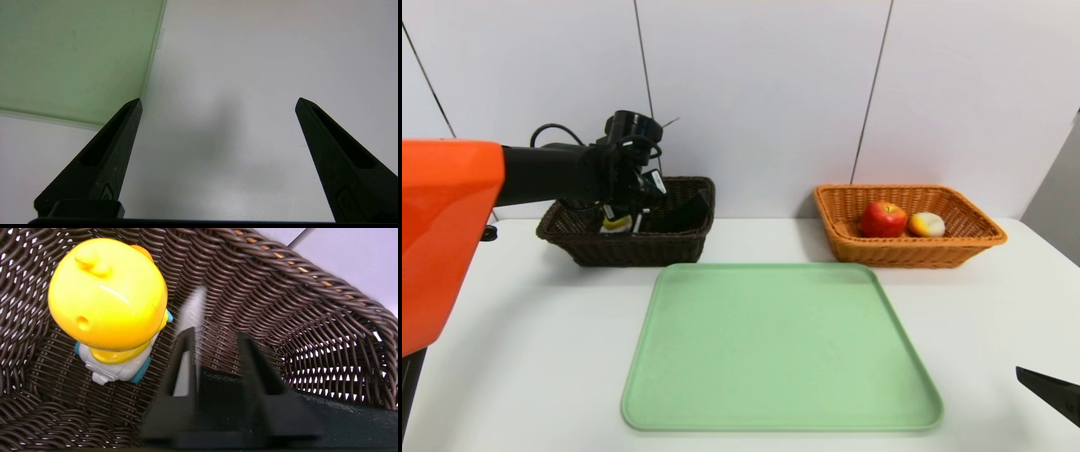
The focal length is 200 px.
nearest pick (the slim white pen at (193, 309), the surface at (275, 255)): The surface at (275, 255).
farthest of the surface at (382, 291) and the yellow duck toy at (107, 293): The surface at (382, 291).
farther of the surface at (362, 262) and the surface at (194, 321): The surface at (194, 321).
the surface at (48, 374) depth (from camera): 17 centimeters.
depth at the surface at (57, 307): 8 centimeters.
